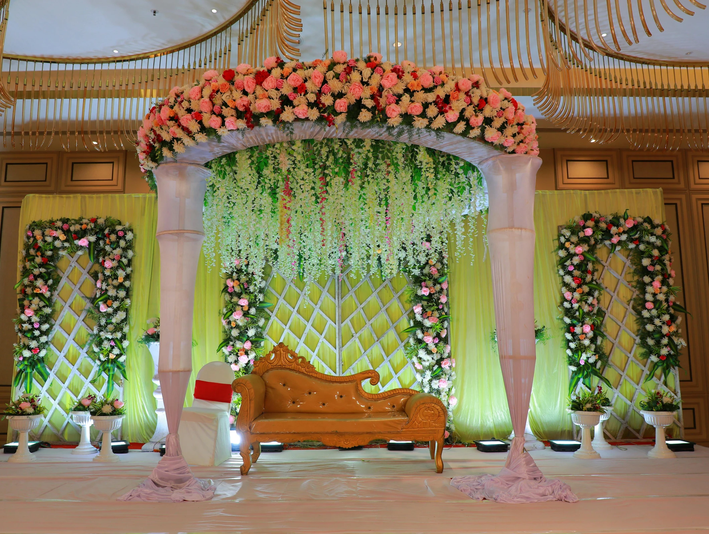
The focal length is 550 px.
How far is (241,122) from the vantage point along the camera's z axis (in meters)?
2.91

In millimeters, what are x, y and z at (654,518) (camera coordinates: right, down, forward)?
(1554, 1305, 2865)

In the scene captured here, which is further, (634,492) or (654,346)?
(654,346)

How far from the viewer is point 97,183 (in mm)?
6048

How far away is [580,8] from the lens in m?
3.96

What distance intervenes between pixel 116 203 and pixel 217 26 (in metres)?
2.64

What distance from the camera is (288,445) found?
5372mm

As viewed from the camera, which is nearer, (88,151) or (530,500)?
(530,500)

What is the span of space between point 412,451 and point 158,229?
3104 millimetres

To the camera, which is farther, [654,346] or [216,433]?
[654,346]

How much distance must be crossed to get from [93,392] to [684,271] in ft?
20.7

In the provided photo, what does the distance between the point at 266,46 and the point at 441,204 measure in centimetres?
155

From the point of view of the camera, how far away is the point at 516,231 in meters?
3.20

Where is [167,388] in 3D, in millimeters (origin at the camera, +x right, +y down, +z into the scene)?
(-1076, 700, 3172)

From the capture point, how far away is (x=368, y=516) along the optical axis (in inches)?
116

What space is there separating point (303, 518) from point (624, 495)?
1.94 m

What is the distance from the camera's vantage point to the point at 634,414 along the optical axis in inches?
222

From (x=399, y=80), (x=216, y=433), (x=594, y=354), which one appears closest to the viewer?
(x=399, y=80)

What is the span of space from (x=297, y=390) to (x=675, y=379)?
3.86m

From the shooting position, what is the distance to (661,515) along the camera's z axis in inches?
115

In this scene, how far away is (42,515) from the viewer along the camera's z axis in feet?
9.75

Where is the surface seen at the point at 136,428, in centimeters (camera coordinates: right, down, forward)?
(-223, 164, 563)

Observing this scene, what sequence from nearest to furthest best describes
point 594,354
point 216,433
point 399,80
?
point 399,80
point 216,433
point 594,354
